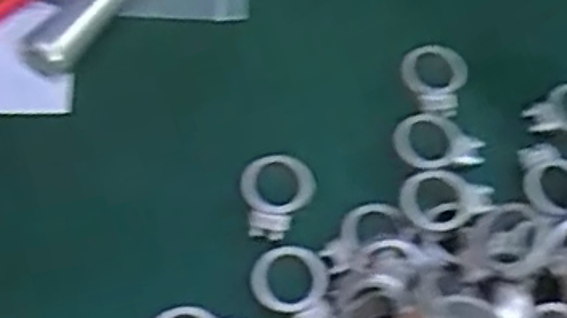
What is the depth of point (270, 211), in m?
0.342
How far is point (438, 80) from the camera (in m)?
0.378
